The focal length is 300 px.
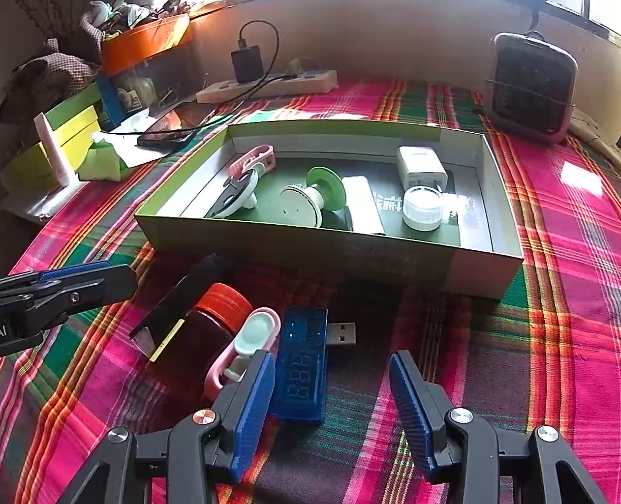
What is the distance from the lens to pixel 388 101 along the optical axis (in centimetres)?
38.7

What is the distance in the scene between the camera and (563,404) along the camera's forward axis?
0.315 ft

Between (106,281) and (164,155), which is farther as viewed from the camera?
(164,155)

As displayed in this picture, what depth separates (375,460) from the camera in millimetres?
102

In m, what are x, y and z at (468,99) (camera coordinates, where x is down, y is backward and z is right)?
(-0.256, -0.397, 0.248)

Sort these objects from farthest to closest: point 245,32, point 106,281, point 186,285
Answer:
1. point 245,32
2. point 186,285
3. point 106,281

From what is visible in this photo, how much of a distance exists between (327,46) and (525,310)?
1.857 ft

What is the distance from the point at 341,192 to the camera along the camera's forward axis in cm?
19.2

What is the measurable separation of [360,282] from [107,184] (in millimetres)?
368

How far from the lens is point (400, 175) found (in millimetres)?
225

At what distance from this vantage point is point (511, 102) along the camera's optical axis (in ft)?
0.91

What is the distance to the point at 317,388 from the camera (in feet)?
0.38

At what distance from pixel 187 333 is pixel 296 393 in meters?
0.06

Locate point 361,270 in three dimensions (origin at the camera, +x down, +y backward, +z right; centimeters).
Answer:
(1.0, -16.1, 2.8)

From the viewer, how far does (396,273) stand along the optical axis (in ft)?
0.51

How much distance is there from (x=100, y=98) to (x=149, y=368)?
63.1 cm

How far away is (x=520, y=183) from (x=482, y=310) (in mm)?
158

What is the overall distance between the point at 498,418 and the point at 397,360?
65 millimetres

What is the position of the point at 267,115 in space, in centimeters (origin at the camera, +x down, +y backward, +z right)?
(-18.7, -38.2, -6.0)

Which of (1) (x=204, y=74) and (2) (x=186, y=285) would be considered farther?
(1) (x=204, y=74)

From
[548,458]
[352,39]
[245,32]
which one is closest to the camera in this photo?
[548,458]

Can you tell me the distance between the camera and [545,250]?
166 mm
